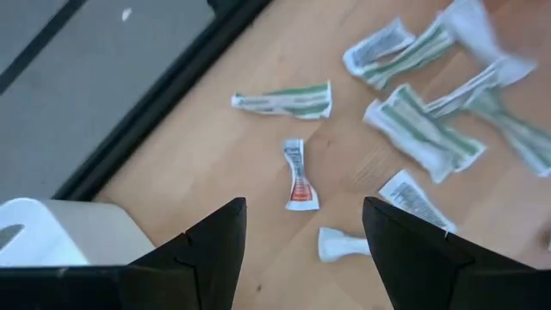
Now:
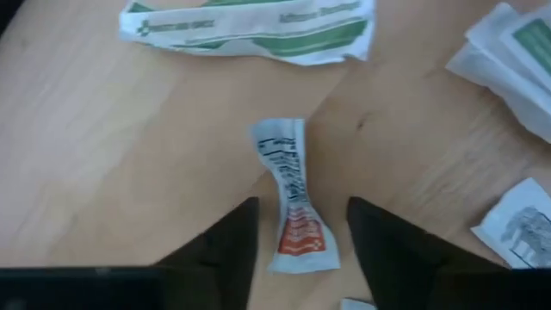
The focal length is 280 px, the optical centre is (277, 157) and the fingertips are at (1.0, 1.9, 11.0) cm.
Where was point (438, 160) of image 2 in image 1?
[362, 160]
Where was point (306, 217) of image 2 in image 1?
[303, 183]
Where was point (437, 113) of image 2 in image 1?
[361, 140]
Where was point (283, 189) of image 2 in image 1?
[294, 170]
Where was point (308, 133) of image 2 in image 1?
[305, 147]
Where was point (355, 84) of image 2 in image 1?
[325, 127]
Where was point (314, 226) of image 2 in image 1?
[307, 188]
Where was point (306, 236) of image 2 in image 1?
[303, 193]
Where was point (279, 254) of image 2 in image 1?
[291, 200]
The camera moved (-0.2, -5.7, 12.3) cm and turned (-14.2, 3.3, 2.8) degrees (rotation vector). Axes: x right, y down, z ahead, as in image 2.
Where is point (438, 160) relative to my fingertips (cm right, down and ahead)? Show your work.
Match in image 1: (362, 160)
Lens distortion: small
Without the rotation = (362, 160) rotated by (14.2, -3.3, -2.8) degrees = (345, 86)
Disparity in x = 345 - 438 = -93 px
Pixels from centre = 345 - 277 = 68 px
Depth = (focal length * move right - pixels from centre * move ahead) / disparity = (280 * (-0.2) - 68 * 12.3) / (-93) = (-56 - 836.4) / (-93) = -892.4 / (-93) = 9.6 cm
Right of the camera = (x - centre x) * depth / focal length = (438 - 277) * 9.6 / 280 = 5.5 cm
Down from the camera = (y - centre y) * depth / focal length = (160 - 157) * 9.6 / 280 = 0.1 cm
Offset = (right, down, depth) - fingertips = (5.5, 0.1, 9.6) - (1.0, 1.9, 11.0) = (4.5, -1.8, -1.4) cm
Between the fingers? no
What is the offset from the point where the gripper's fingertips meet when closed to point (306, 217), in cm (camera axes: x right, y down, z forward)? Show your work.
Match in image 1: (303, 183)
Lens distortion: small
Without the rotation = (303, 183) rotated by (14.2, -3.3, -2.8) degrees = (286, 112)
Disparity in y = 112 - 217 = -105 px
Pixels from centre = 112 - 157 = -45 px
Depth = (focal length * move down - pixels from centre * move ahead) / disparity = (280 * (-5.7) - (-45) * 12.3) / (-105) = (-1596 - (-553.5)) / (-105) = -1042.5 / (-105) = 9.9 cm
Right of the camera = (x - centre x) * depth / focal length = (306 - 277) * 9.9 / 280 = 1.0 cm
Down from the camera = (y - centre y) * depth / focal length = (217 - 157) * 9.9 / 280 = 2.1 cm
Offset = (right, down, depth) - fingertips = (1.0, 2.1, 9.9) - (1.0, 1.9, 11.0) = (0.0, 0.2, -1.1) cm
Between the fingers? yes
